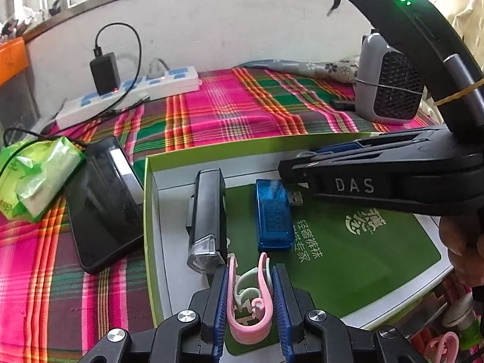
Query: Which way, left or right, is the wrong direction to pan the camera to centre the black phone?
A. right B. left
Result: A. right
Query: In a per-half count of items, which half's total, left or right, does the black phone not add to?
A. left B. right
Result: B. right
